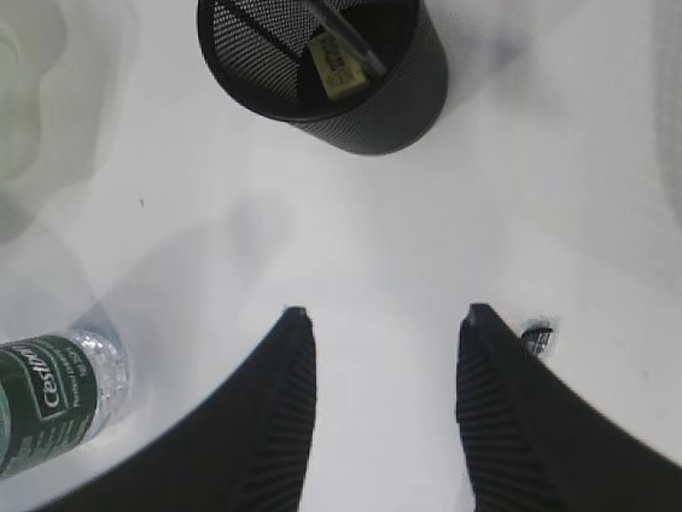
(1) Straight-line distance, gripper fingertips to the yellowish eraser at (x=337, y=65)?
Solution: ~20.1 centimetres
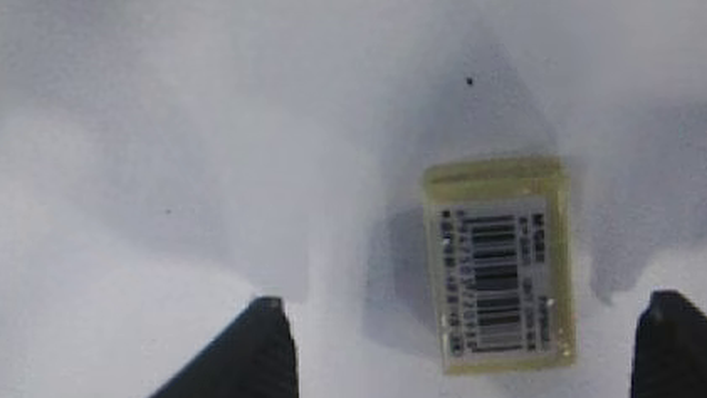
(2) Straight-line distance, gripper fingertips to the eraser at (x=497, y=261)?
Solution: ~1.1 centimetres
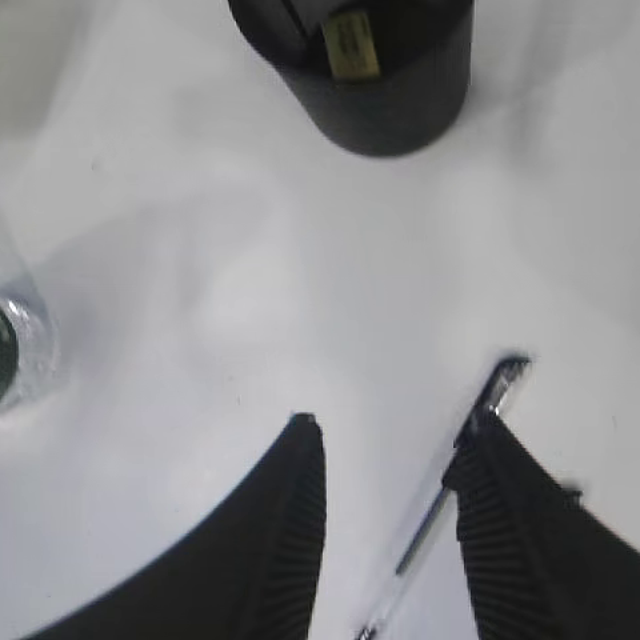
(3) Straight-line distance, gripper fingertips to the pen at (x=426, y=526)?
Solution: ~19.2 centimetres
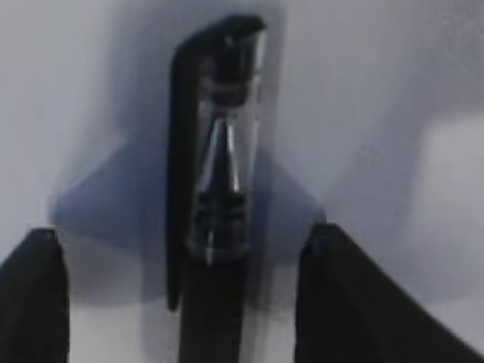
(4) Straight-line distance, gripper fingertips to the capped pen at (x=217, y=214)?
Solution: ~1.5 centimetres
